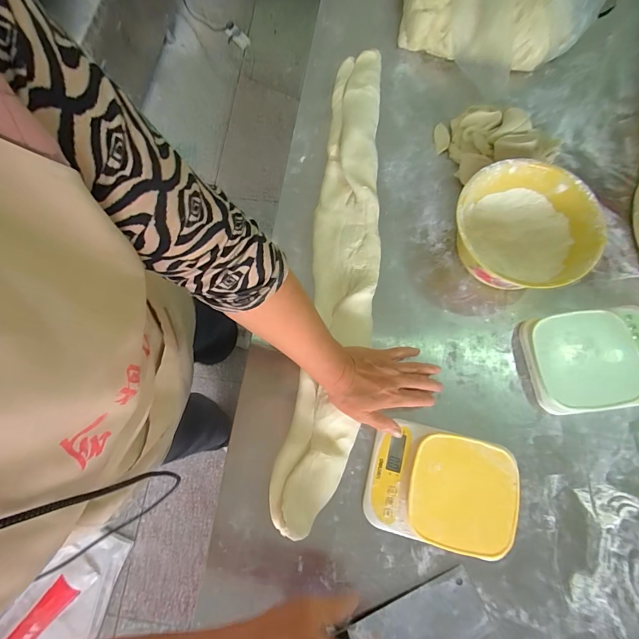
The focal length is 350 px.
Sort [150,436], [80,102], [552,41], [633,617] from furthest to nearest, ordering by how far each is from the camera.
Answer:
[552,41], [633,617], [150,436], [80,102]

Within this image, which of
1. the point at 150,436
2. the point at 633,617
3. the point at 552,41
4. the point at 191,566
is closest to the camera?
the point at 150,436

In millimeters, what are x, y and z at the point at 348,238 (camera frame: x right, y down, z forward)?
(48, -135, 578)

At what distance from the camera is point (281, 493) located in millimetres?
477

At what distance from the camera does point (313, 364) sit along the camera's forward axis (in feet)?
1.395

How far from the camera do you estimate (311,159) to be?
0.670 meters

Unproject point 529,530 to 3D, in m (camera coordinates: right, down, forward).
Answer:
(0.292, 0.293, 0.486)

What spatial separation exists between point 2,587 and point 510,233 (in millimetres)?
698

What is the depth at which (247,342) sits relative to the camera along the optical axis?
134.4cm

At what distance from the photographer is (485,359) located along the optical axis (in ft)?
1.812

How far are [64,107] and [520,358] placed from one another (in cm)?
60.3

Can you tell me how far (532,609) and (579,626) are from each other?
60mm

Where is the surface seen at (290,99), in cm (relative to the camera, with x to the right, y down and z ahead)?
(-13.2, -101.4, 160.9)

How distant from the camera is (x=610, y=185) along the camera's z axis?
2.032ft

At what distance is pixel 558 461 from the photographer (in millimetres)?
511

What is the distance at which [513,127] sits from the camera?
0.572 m

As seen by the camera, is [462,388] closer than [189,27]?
Yes

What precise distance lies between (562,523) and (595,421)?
0.511ft

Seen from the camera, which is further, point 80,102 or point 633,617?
point 633,617

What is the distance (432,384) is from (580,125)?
1.855 ft

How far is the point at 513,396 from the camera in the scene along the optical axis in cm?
53.7

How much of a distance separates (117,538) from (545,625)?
4.110ft
